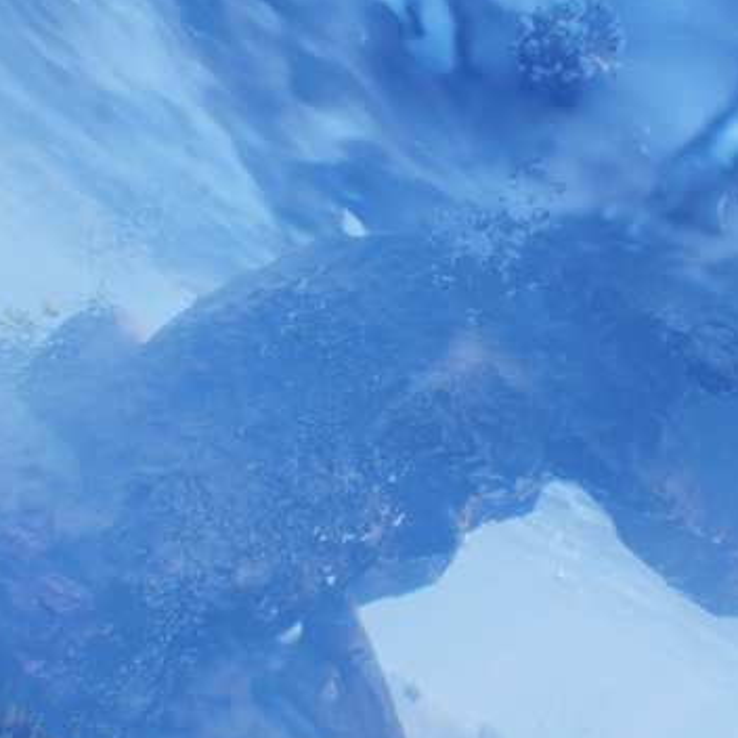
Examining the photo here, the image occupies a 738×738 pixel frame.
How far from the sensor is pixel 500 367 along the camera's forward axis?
514 inches

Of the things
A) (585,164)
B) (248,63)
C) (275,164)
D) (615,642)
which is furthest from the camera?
(615,642)

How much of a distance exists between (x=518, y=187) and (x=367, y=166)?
3.60 m

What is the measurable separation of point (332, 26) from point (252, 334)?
7611 mm

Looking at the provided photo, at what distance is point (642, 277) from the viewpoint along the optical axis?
36.2 ft

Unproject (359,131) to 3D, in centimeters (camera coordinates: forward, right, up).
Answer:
(1259, -14, 449)

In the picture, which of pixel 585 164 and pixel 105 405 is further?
pixel 105 405

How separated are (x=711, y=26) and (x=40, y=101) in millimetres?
21011

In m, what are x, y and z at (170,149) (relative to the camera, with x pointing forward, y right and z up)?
(18.97, -5.43, 6.10)

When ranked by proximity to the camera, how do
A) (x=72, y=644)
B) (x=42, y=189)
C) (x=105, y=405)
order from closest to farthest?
1. (x=72, y=644)
2. (x=105, y=405)
3. (x=42, y=189)

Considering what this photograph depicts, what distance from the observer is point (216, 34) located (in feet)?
41.4

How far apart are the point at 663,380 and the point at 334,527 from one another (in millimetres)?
6755

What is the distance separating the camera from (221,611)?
41.4ft

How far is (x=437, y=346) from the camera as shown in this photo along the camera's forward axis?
14.0m

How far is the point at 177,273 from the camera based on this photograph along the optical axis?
32.1 m

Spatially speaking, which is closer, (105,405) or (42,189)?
(105,405)

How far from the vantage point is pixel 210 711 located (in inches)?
498

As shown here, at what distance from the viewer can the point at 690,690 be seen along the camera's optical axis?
62.0 metres

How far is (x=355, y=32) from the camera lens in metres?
10.3

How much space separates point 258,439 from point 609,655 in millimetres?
76599

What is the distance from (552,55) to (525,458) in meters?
7.61

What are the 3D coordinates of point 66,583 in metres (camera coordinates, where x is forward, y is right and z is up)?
(12.49, -5.37, -3.83)
